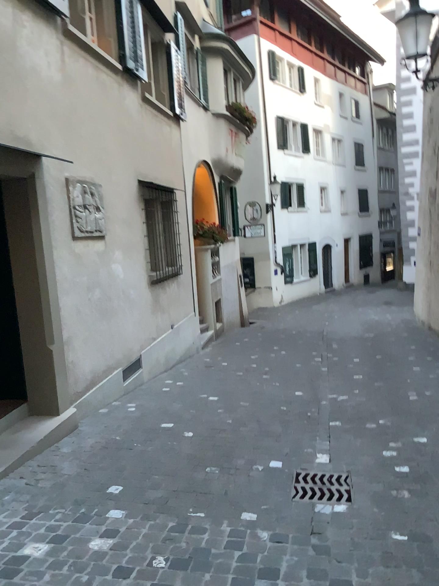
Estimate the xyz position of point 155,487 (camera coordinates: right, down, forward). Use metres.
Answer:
(-0.41, 1.30, 3.14)

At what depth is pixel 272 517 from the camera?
2.72 meters

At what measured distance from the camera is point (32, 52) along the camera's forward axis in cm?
427

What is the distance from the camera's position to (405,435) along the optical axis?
13.0ft

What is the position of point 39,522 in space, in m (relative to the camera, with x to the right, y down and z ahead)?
(-1.00, 1.31, 2.70)

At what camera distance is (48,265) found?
431 centimetres

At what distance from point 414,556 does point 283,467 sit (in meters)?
1.30

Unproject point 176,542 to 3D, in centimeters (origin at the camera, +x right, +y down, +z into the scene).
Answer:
(-21, 129, 244)

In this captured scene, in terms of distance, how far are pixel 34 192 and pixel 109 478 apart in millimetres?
2448

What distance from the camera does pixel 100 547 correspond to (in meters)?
2.41

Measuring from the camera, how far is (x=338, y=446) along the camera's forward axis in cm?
387

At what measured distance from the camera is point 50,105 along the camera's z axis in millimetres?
4496

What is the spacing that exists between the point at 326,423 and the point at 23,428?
2683mm

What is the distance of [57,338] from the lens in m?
4.41

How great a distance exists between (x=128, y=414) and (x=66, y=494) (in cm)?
180

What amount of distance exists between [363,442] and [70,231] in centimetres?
330

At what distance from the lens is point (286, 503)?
9.51ft
